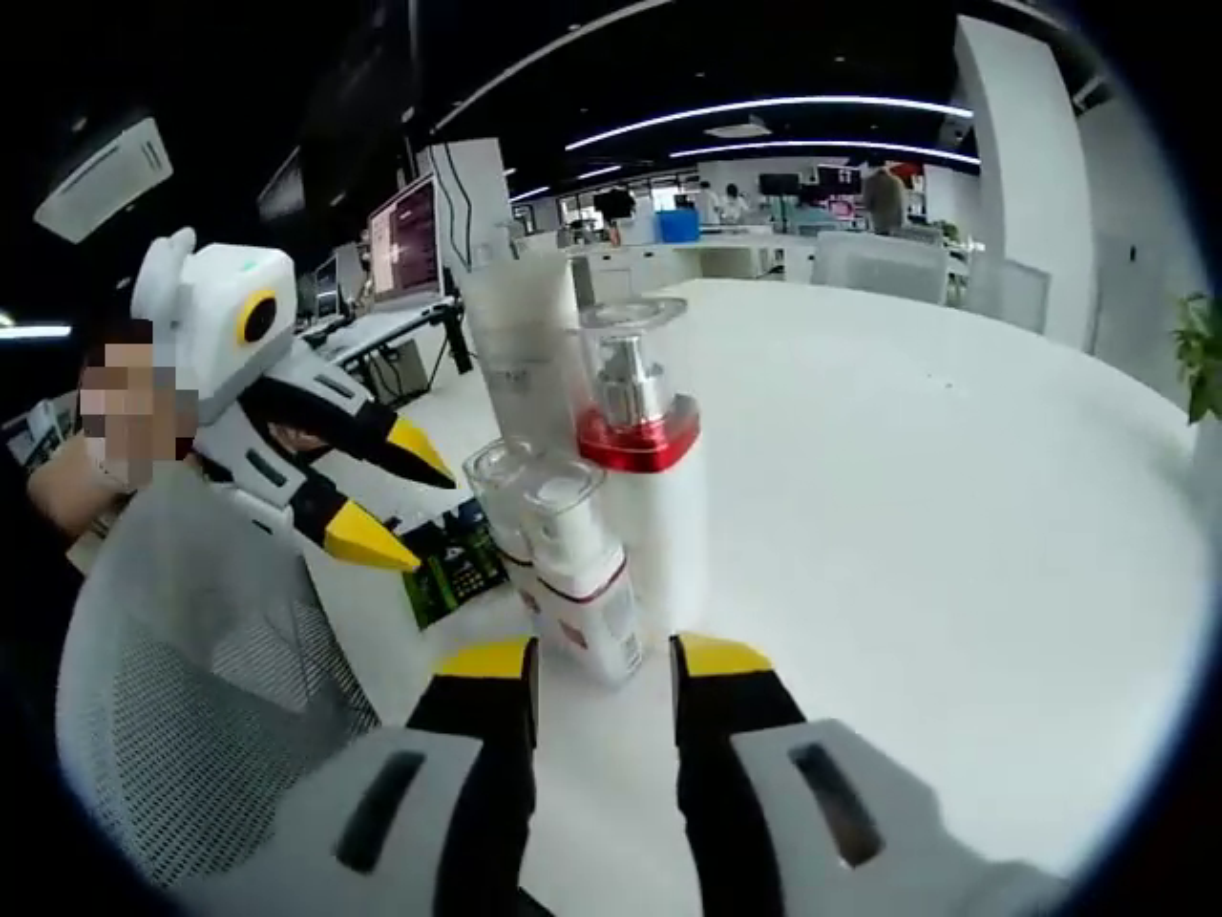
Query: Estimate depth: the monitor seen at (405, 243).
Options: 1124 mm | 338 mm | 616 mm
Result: 616 mm
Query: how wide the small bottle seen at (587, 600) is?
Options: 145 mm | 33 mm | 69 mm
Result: 33 mm
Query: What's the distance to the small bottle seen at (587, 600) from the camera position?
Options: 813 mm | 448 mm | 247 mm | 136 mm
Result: 136 mm
